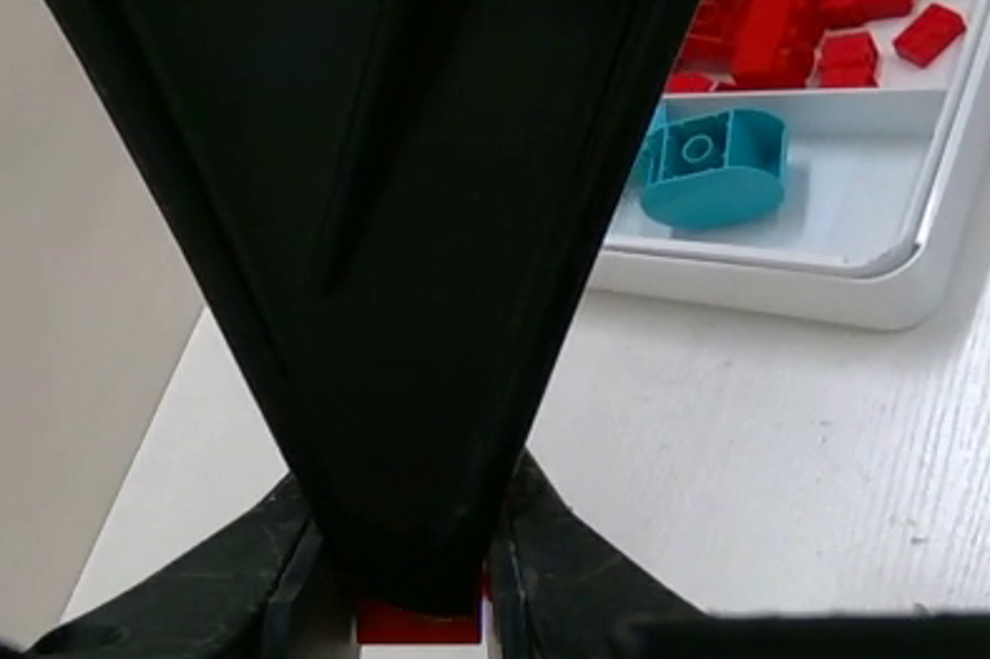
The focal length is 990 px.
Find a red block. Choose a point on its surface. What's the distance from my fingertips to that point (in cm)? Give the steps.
Where the fingertips would meet: at (420, 451), depth ≈ 14.9 cm
Red block: at (941, 26), depth ≈ 41.2 cm
Forward = object depth - fingertip depth = 41.2 - 14.9 = 26.3 cm
Right of the fingertips ≈ 20.9 cm
Down from the fingertips ≈ -15.0 cm
Total distance = sqrt(forward^2 + right^2 + down^2) = sqrt(26.3^2 + 20.9^2 + (-15.0)^2) = 36.8 cm
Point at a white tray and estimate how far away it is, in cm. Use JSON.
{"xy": [885, 164], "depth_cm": 40.6}
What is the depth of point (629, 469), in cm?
42.9
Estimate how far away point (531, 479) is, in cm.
11.9
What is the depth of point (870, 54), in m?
0.421
